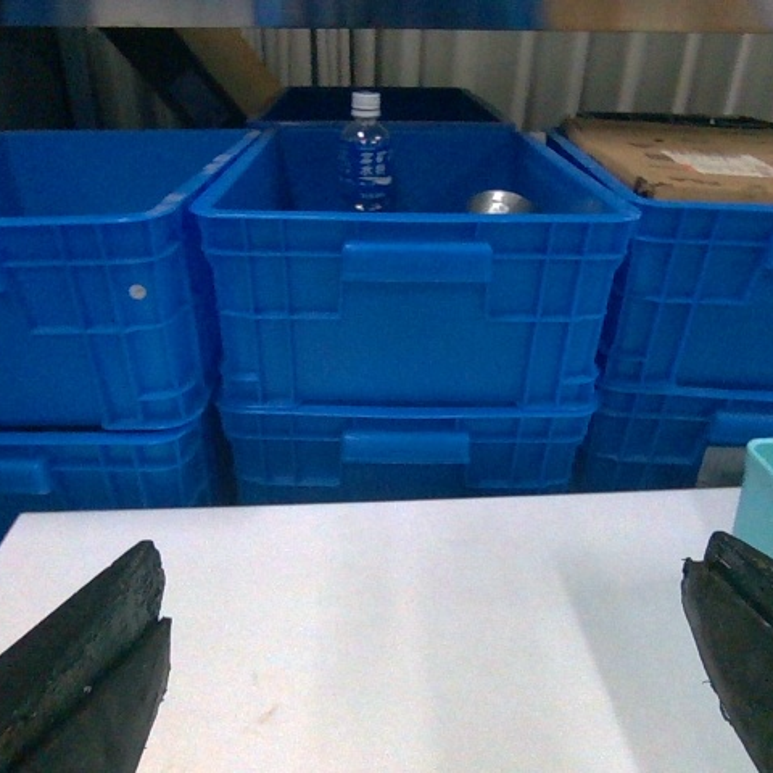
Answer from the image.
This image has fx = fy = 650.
[request] Is the blue box at pixel (421,305) within a radius of 91 centimetres around the gripper fingertips?
[reply] yes
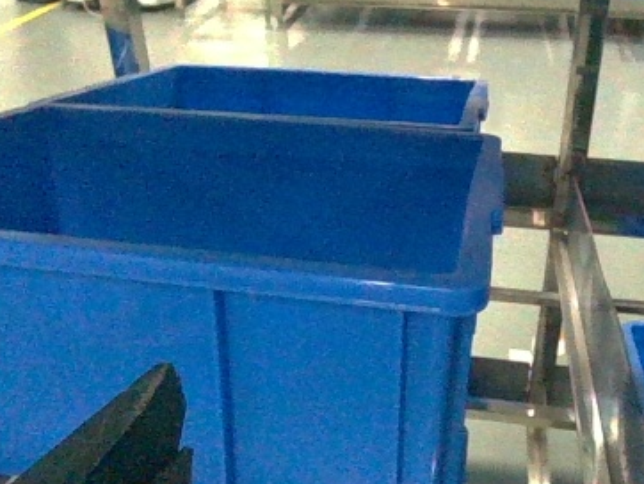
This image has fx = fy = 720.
[request] Is the blue box at pixel (34,255) within a radius of 24 centimetres around the gripper fingertips?
[reply] no
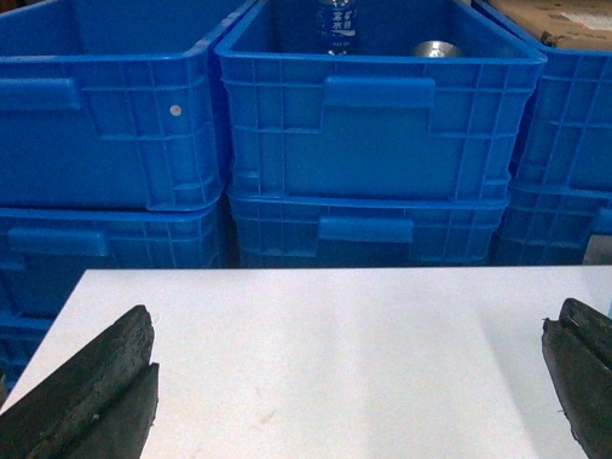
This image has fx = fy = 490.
[request] Is the blue box at pixel (384,123) within a radius of 90 centimetres around the gripper fingertips?
[reply] yes
